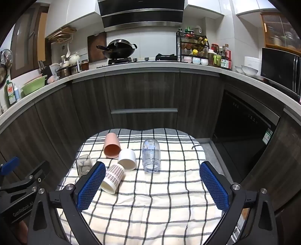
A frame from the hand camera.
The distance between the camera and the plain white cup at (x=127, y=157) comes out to 0.384 m.
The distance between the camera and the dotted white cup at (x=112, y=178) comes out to 0.318 m.
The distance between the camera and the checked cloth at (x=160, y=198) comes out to 0.314 m.
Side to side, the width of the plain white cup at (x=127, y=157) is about 0.063 m.
